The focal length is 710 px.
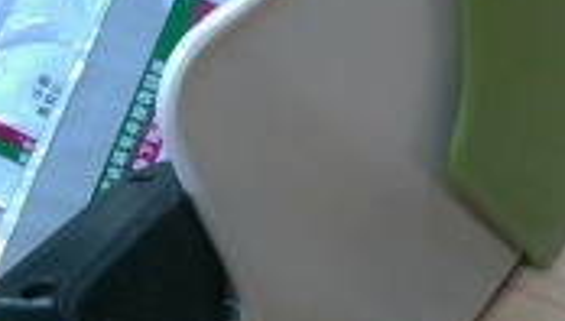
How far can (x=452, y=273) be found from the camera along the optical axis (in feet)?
0.492

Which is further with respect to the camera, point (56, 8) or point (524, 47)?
point (56, 8)

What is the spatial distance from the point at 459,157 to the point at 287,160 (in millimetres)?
32

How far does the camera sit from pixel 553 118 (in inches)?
5.59

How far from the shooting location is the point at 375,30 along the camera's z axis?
91 millimetres

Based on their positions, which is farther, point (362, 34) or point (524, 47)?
point (524, 47)

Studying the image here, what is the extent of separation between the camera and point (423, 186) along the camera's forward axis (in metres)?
0.120

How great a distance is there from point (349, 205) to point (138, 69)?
74 millimetres

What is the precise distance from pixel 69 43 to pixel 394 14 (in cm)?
10.4

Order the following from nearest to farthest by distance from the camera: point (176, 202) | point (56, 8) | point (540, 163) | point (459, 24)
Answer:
point (176, 202) < point (459, 24) < point (540, 163) < point (56, 8)

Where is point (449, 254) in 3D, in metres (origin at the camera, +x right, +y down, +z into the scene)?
(0.035, 0.020, 0.146)

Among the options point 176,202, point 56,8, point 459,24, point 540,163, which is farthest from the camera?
point 56,8

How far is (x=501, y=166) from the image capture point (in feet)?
0.434

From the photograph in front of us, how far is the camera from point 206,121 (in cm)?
8.0

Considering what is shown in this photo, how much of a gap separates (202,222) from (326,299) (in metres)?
0.030

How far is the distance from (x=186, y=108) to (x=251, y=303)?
0.031m

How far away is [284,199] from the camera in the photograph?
0.305ft

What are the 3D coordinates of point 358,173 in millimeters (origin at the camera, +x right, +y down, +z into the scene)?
(11, 2, 101)

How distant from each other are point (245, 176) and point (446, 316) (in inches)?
3.45

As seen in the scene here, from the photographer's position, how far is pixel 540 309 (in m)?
0.167

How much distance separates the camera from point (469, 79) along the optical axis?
0.339 ft

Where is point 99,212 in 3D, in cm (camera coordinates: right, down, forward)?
(-1.8, 0.5, 7.9)
